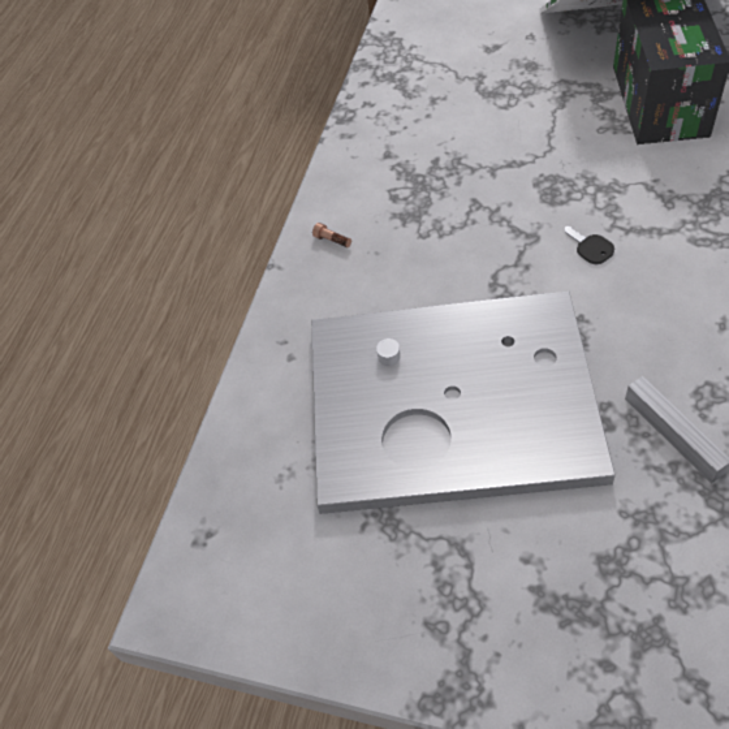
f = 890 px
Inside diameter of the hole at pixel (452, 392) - 1.1 cm
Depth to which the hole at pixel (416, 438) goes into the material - 0.8 cm
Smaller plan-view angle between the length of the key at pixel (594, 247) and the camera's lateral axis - 51°
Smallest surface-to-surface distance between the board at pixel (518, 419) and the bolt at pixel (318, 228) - 7.3 cm
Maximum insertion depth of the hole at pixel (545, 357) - 0.5 cm
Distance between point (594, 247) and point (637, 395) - 14.0 cm
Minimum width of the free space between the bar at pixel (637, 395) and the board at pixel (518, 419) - 2.1 cm
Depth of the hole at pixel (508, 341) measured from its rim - 0.8 cm
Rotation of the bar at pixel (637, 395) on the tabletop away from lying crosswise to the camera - 57°
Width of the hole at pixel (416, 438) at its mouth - 4.5 cm
